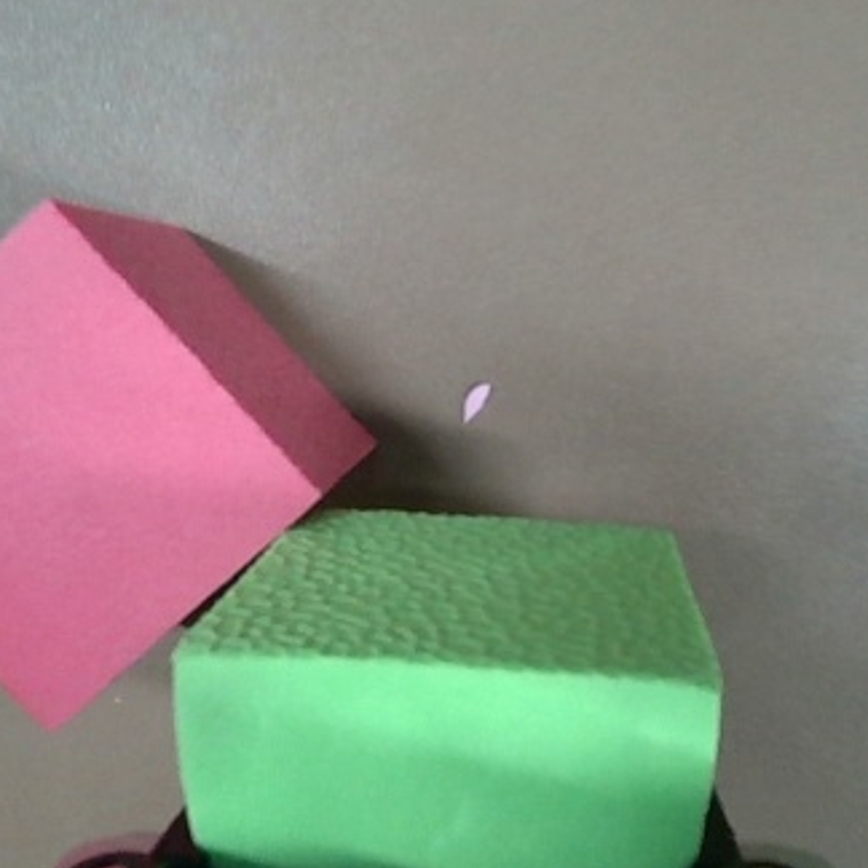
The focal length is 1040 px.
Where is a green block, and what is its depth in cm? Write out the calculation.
Location: (448, 719)
Endpoints: (186, 783), (711, 783)
Size in pixels = 711 - 186 = 525 px
Actual size ≈ 5.8 cm
Distance = focal length × actual size / size in pixels = 1040 × 5.8 / 525 = 11.5 cm
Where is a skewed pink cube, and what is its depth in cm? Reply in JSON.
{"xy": [89, 432], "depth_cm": 15.5}
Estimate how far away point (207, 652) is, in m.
0.112
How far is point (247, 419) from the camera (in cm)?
15.7
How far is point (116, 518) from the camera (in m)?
0.157
